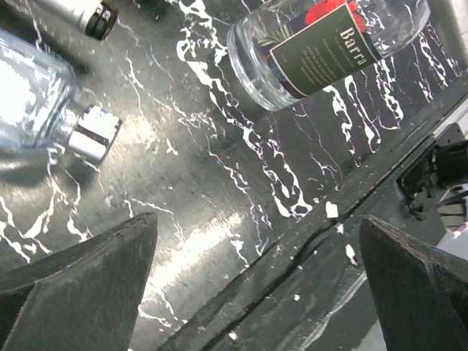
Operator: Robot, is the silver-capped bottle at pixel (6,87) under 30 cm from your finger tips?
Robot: yes
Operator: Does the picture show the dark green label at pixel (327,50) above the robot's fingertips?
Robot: yes
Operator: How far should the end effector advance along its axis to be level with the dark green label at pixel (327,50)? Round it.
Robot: 17 cm
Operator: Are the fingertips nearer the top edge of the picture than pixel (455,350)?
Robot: yes
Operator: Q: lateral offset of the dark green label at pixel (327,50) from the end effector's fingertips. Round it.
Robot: 5 cm to the right
